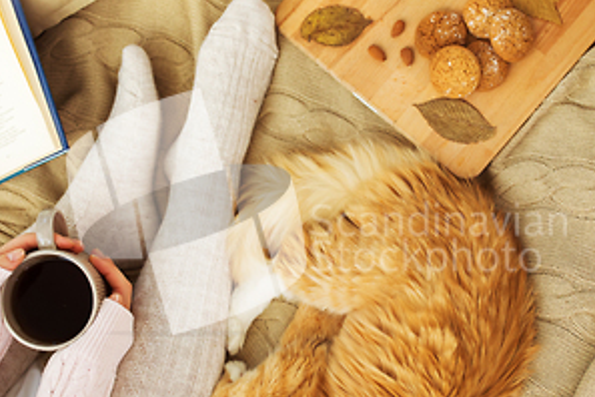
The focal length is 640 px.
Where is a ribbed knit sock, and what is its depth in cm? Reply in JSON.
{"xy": [119, 167], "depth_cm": 67.3}
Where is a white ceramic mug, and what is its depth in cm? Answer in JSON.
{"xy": [53, 291], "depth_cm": 53.2}
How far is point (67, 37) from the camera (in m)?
0.72
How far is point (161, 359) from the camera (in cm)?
62.2
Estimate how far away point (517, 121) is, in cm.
63.8
